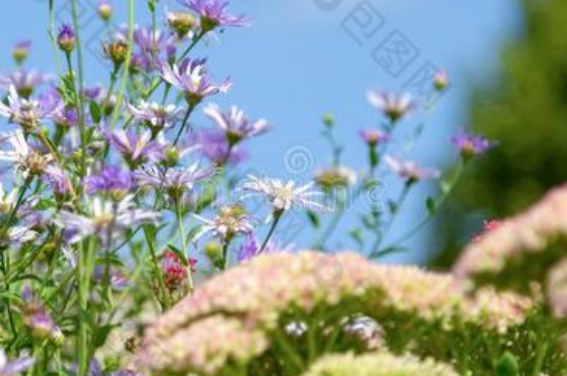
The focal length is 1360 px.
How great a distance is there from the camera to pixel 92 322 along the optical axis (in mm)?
2263

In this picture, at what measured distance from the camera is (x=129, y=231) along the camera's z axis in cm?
273

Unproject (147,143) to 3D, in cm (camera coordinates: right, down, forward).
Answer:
(-27, -9, 267)

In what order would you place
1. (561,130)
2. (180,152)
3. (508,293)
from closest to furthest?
1. (508,293)
2. (180,152)
3. (561,130)

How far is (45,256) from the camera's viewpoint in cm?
296

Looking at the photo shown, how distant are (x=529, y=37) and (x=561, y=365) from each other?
12.1 m

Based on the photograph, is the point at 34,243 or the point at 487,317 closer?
the point at 487,317

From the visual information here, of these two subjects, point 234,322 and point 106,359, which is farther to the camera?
point 106,359

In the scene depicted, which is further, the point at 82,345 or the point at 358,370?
the point at 82,345

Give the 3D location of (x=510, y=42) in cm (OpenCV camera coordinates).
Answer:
(235, -151, 1417)

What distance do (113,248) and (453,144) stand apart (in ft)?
4.01

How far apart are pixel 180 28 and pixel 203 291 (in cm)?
96

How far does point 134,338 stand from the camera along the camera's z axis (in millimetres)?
3038

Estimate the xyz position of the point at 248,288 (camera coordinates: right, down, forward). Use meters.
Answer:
(-0.05, 0.14, 1.95)

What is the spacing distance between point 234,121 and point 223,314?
728 mm

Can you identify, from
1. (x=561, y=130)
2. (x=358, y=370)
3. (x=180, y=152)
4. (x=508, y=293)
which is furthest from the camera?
(x=561, y=130)

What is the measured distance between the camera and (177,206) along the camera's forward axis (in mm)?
2669

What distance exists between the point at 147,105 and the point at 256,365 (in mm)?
803

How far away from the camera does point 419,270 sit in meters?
2.11

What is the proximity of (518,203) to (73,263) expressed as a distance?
1069cm

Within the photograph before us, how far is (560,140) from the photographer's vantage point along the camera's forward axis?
13182mm

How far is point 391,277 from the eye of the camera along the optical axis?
79.2 inches

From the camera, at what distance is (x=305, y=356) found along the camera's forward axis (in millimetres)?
2166
